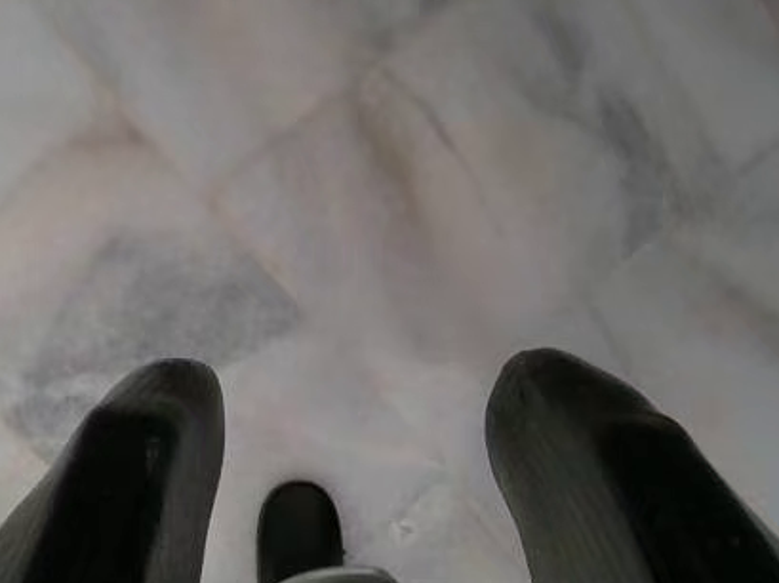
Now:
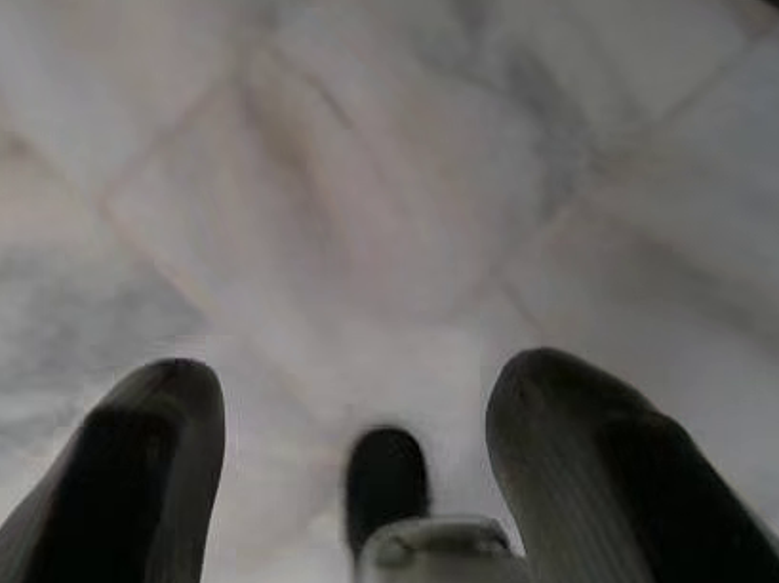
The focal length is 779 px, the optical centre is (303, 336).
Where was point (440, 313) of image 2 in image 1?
[529, 330]
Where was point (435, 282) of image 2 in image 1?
[525, 301]
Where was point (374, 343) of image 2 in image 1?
[464, 354]
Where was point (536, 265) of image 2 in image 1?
[620, 293]
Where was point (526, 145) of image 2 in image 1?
[616, 180]
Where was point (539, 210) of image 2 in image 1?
[626, 241]
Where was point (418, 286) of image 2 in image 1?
[508, 303]
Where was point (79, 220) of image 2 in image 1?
[187, 211]
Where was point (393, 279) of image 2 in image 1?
[485, 293]
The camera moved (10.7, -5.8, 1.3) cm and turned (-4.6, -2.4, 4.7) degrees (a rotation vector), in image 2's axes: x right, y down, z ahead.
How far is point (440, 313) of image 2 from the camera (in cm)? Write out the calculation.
In image 1: (529, 330)
Lens distortion: small
Corrected for the turn = (529, 330) rotated by (4.6, 2.4, -4.7) degrees = (562, 247)
Disparity in x = 562 - 440 = 122 px
Pixels from centre = 562 - 303 = 259 px
Depth = (focal length * move right - pixels from centre * move ahead) / disparity = (779 * 10.7 - 259 * 1.3) / 122 = (8335.3 - 336.7) / 122 = 7998.6 / 122 = 65.6 cm
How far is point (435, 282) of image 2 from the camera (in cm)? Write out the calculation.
In image 1: (525, 301)
Lens distortion: small
Corrected for the turn = (525, 301) rotated by (4.6, 2.4, -4.7) degrees = (556, 217)
Disparity in x = 556 - 435 = 121 px
Pixels from centre = 556 - 303 = 253 px
Depth = (focal length * move right - pixels from centre * move ahead) / disparity = (779 * 10.7 - 253 * 1.3) / 121 = (8335.3 - 328.9) / 121 = 8006.4 / 121 = 66.2 cm
